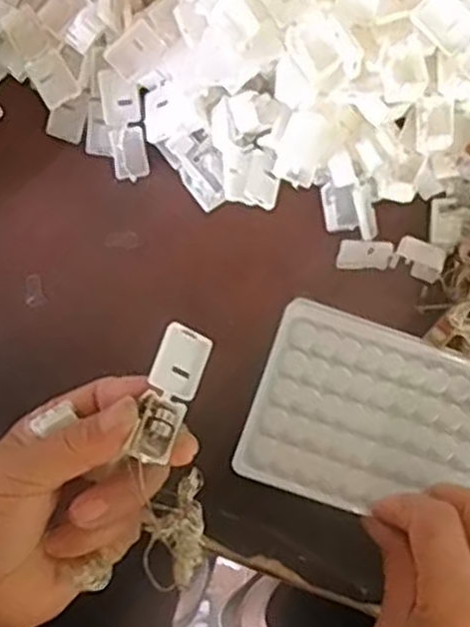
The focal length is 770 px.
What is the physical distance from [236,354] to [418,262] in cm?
10.8

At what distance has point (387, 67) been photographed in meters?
0.373

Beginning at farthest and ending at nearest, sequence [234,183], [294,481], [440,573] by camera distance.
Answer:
[234,183], [294,481], [440,573]

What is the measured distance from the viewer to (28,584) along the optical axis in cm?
30.5

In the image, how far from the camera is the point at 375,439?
37.4 centimetres

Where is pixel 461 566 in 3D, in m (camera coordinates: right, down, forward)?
(0.087, 0.096, 0.290)

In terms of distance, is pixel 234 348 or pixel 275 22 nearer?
pixel 275 22

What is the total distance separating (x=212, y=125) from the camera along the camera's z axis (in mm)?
416

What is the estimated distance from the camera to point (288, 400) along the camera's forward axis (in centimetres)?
37.8

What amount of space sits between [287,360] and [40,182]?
17.1 centimetres

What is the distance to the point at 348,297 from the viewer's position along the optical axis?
425 mm

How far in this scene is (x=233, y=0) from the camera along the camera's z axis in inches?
14.24

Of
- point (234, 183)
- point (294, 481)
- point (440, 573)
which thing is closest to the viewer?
point (440, 573)

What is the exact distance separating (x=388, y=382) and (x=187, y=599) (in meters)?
0.557

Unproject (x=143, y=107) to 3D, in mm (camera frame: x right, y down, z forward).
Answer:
(-49, -108, 421)

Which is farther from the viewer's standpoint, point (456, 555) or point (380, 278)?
point (380, 278)

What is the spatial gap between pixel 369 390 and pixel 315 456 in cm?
4.4

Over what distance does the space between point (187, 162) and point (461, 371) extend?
0.179 meters

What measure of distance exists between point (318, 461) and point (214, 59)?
0.198 metres

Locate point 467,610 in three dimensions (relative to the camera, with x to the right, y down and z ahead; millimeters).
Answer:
(87, 111, 283)

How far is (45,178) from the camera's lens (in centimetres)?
43.4

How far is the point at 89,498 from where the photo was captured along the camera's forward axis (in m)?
0.300
